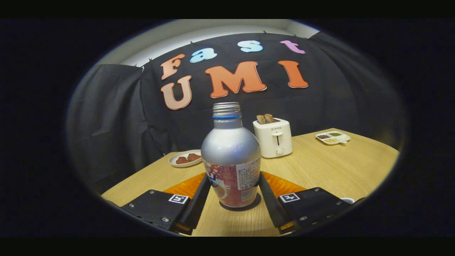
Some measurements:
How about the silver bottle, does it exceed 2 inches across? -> Yes
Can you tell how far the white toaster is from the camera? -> ~17.0 inches
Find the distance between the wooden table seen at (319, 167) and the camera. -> ~10.9 inches
